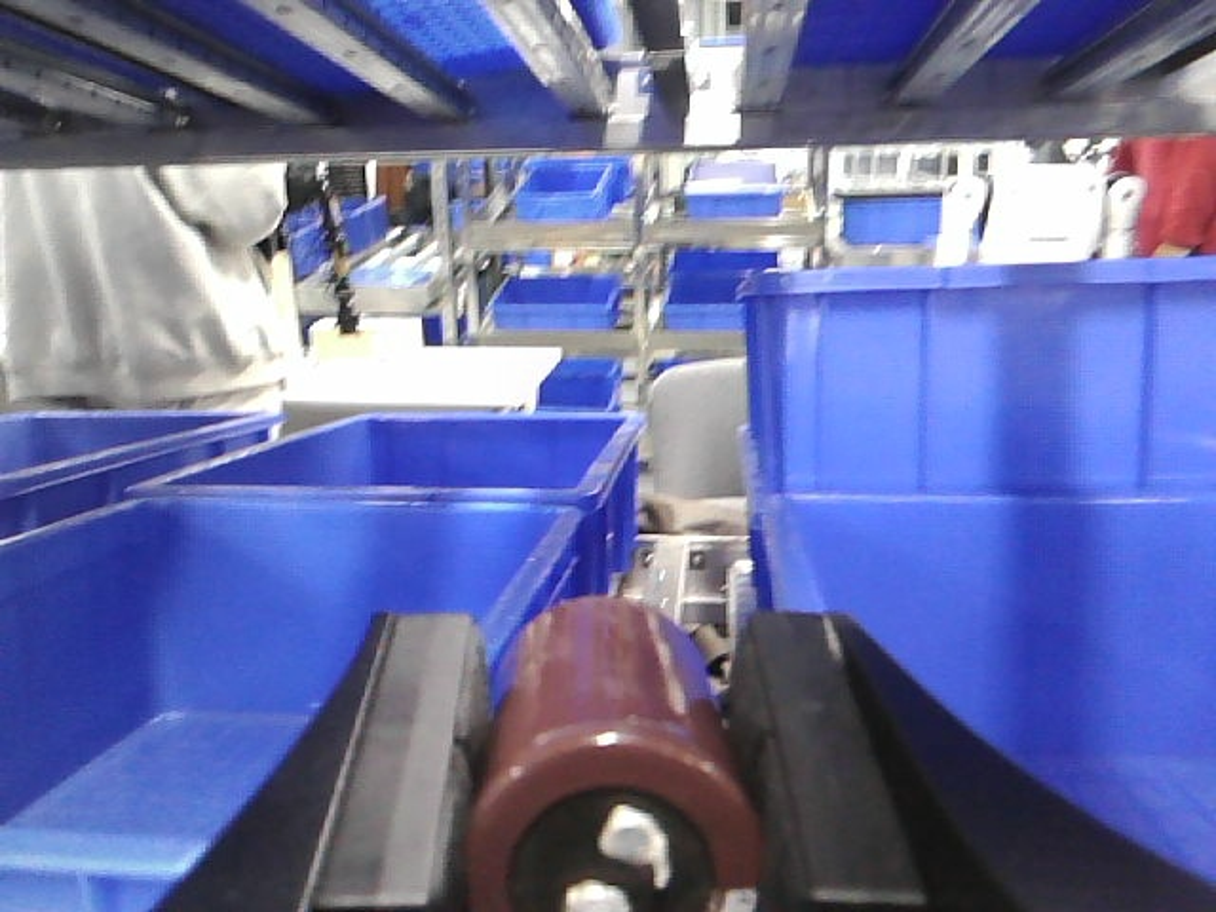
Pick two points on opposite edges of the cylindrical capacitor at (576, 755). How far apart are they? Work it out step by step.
Real size ≈ 2.5 cm
Edge pixels: (491, 755), (730, 755)
Size in the image = 730 − 491 = 239 px
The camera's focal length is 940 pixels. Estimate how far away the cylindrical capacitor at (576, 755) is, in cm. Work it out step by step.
Distance from the camera = focal length × real size / size in the image = 940 × 2.5 / 239 = 9.8 cm
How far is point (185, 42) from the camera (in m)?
0.739
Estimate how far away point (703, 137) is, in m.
0.917
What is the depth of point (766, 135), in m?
0.908
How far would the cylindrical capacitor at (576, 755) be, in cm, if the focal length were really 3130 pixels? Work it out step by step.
Distance from the camera = focal length × real size / size in the image = 3130 × 2.5 / 239 = 32.7 cm
